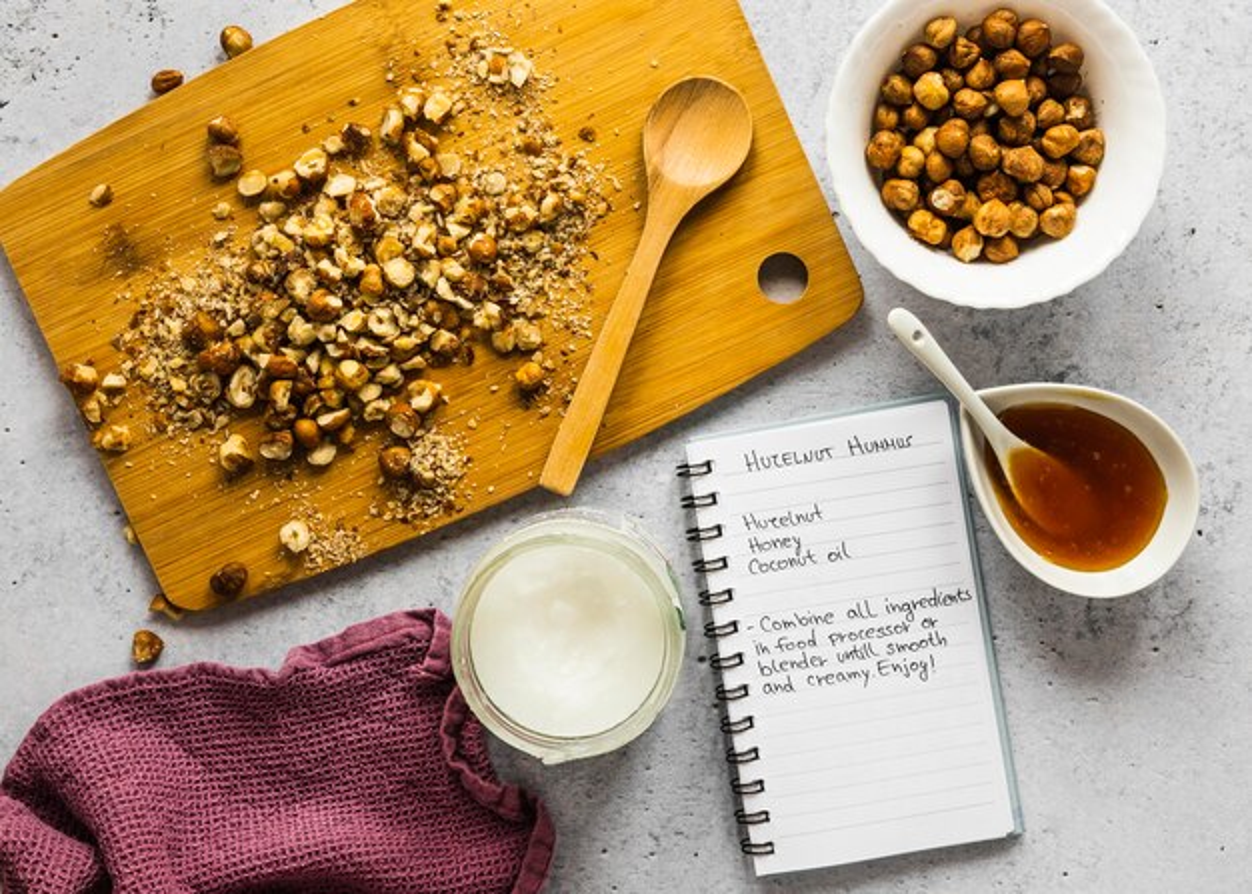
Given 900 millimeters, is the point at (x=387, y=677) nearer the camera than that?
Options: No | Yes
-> Yes
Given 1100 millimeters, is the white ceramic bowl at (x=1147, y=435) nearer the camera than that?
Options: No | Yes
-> Yes
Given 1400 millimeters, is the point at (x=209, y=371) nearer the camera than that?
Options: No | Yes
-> Yes
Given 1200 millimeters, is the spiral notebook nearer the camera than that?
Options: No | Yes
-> Yes
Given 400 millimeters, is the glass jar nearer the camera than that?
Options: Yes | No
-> No
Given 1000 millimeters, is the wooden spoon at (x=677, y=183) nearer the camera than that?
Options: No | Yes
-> Yes
